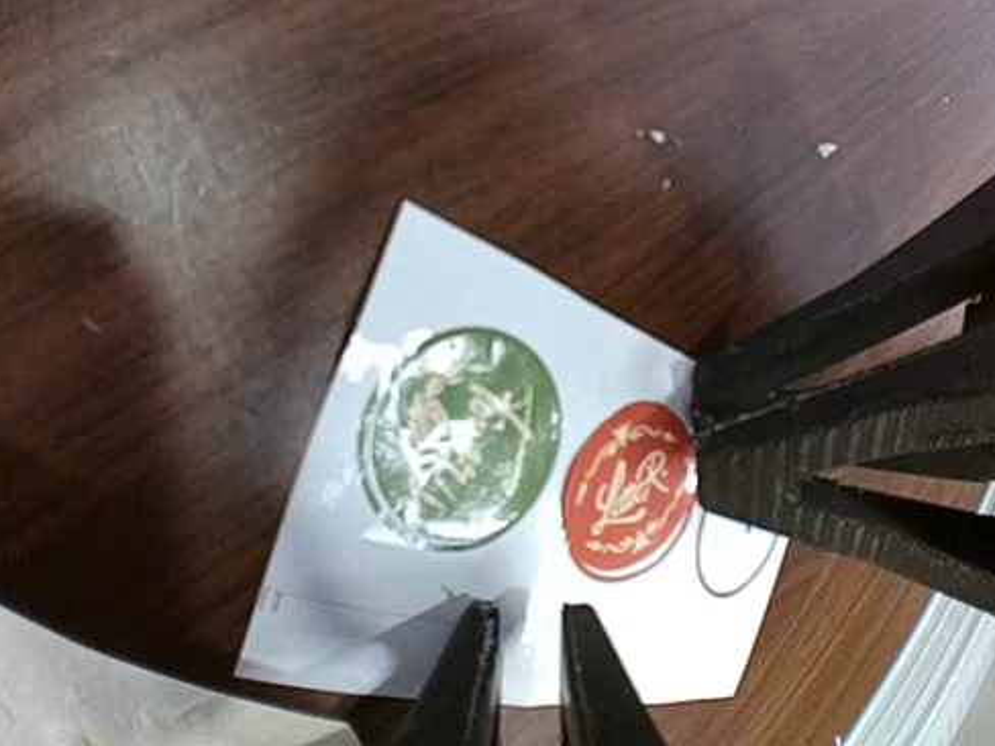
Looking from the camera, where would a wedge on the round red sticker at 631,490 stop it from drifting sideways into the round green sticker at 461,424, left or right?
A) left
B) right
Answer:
A
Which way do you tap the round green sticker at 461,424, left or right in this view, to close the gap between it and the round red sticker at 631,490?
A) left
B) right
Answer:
B
